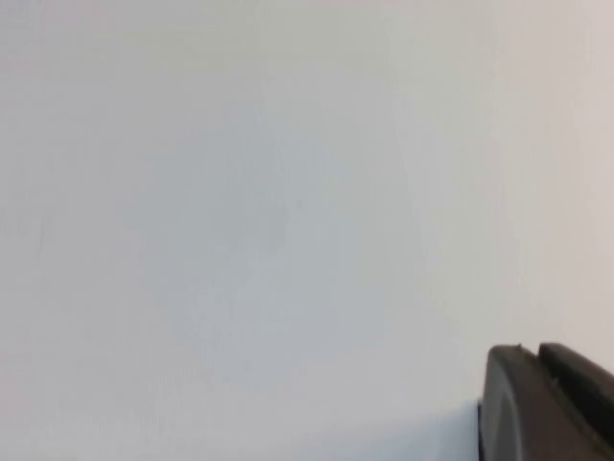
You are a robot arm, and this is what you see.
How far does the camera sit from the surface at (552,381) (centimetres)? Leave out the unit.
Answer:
9.4
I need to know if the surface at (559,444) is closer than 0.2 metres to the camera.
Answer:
Yes.
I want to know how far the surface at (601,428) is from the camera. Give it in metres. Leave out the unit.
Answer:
0.085
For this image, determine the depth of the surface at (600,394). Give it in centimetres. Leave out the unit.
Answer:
8.9
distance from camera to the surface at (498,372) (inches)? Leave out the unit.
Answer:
4.1
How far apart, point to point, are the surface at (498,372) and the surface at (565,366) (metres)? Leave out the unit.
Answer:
0.011
